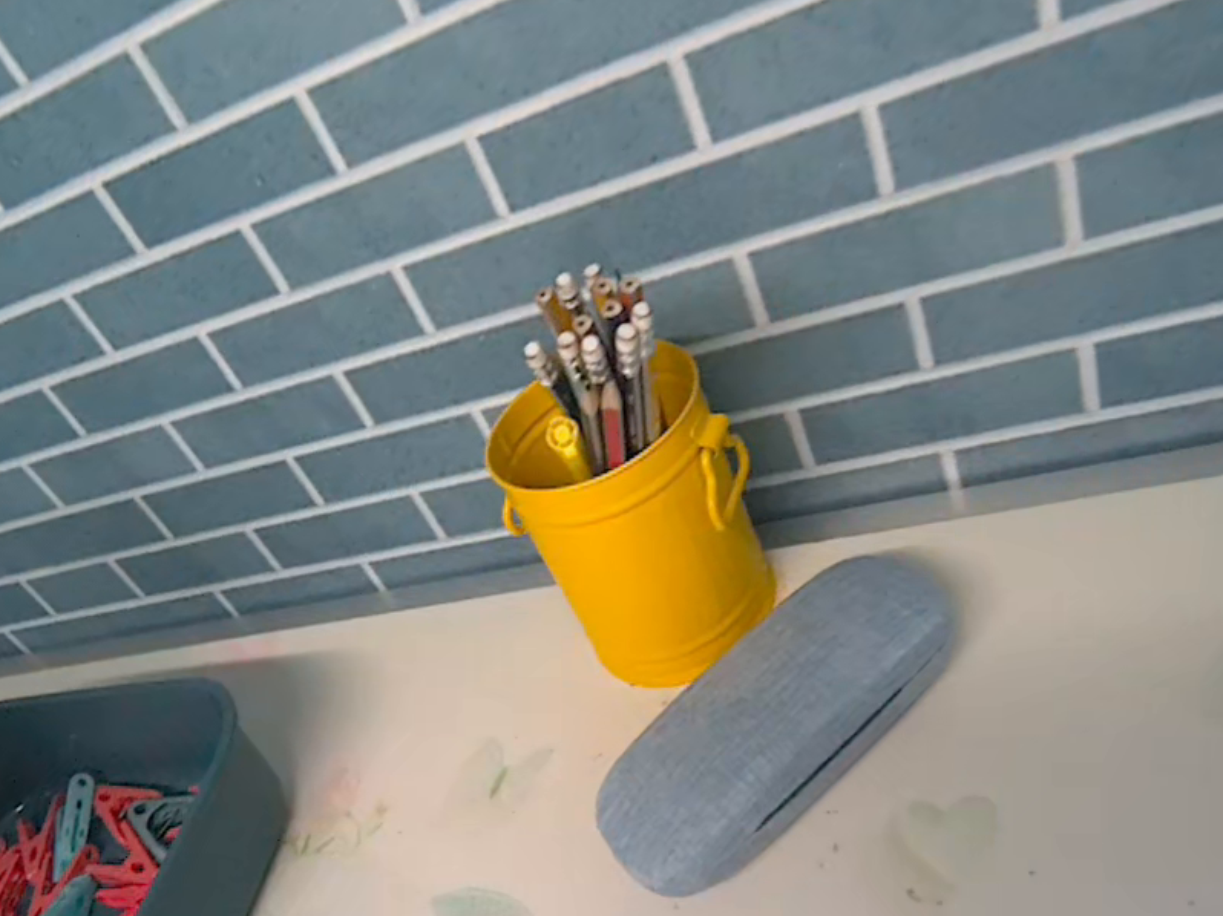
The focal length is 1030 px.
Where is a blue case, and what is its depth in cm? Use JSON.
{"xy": [774, 723], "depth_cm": 39.3}
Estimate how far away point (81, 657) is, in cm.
75.9
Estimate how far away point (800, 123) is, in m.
0.409
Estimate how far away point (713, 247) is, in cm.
45.3
